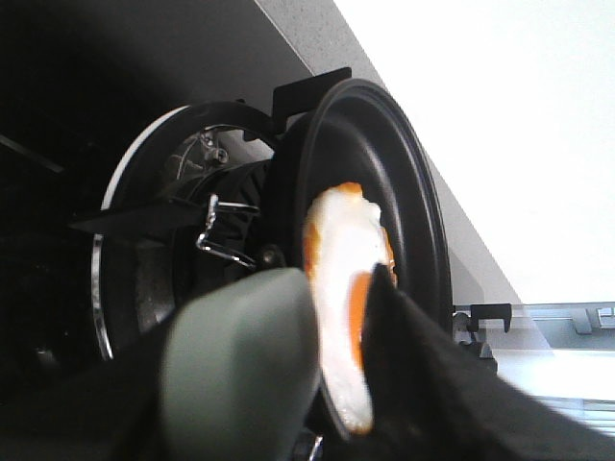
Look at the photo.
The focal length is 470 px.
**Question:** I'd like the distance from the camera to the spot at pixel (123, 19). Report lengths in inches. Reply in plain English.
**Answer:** The distance from the camera to the spot at pixel (123, 19) is 8.5 in.

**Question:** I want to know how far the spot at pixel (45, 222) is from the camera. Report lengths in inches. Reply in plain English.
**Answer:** Seen from the camera, the spot at pixel (45, 222) lies at a depth of 6.8 in.

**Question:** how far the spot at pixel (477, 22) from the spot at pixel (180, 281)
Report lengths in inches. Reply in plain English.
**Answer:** The segment joining the spot at pixel (477, 22) and the spot at pixel (180, 281) has a length of 14.1 in.

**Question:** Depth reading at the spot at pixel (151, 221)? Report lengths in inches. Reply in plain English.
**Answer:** The depth of the spot at pixel (151, 221) is 6.1 in.

